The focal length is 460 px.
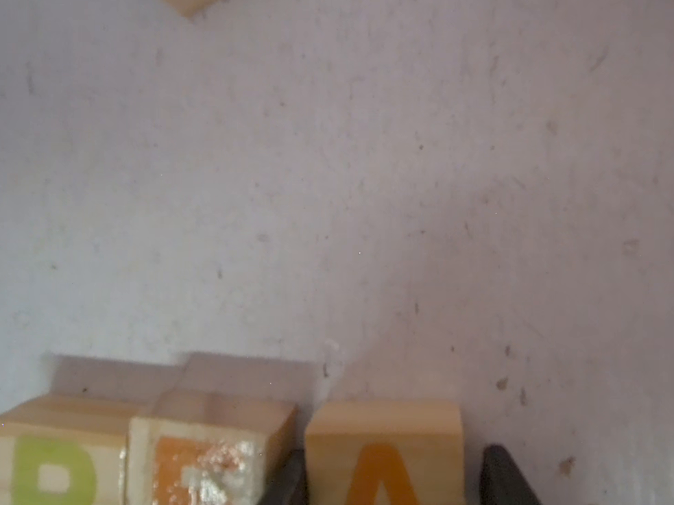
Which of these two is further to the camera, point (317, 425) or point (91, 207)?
point (91, 207)

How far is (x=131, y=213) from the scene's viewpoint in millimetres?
114

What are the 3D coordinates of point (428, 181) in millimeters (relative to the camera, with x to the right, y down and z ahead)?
(20, -15, 97)

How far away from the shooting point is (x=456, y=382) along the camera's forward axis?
0.10 metres

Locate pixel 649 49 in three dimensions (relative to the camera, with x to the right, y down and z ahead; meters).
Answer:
(0.065, -0.039, 0.084)

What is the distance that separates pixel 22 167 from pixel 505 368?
0.12 meters

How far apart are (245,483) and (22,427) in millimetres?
48

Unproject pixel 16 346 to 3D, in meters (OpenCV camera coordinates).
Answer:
(-0.074, 0.020, 0.123)

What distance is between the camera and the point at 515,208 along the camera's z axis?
0.306ft

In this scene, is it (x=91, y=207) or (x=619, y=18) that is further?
(x=91, y=207)

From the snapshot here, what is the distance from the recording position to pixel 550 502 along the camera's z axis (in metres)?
0.10

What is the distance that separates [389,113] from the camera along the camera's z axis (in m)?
0.10

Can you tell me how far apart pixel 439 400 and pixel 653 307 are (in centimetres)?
4.9

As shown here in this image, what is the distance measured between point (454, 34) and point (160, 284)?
0.275 feet

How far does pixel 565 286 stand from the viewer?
9.2cm

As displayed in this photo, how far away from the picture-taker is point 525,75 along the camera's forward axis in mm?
90

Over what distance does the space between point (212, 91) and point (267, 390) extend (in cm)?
6.4

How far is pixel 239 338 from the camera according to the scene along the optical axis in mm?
110

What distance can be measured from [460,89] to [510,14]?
0.02 meters

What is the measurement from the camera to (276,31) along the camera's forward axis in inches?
4.04

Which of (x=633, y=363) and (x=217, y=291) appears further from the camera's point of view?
(x=217, y=291)
